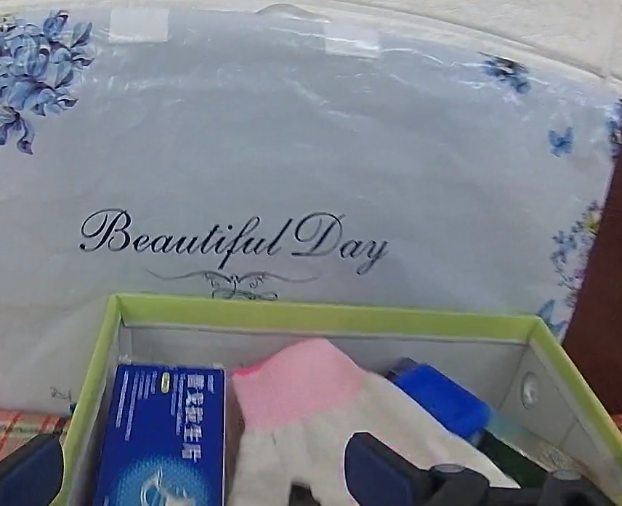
The camera sees the spot at pixel (481, 225) at a depth of 12.5 inches.
The camera sees the spot at pixel (239, 110) at a depth of 10.6 inches.
The camera sees the spot at pixel (219, 0) at a depth of 10.3 inches.
